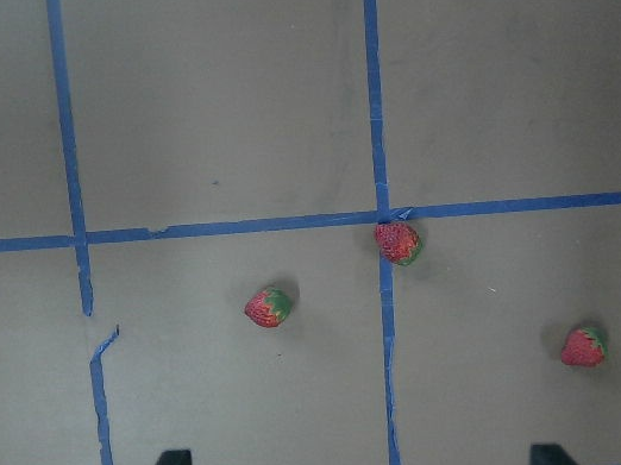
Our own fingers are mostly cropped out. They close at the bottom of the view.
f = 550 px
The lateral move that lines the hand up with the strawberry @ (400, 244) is 2 in to the right.
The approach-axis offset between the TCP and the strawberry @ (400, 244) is 10 in.
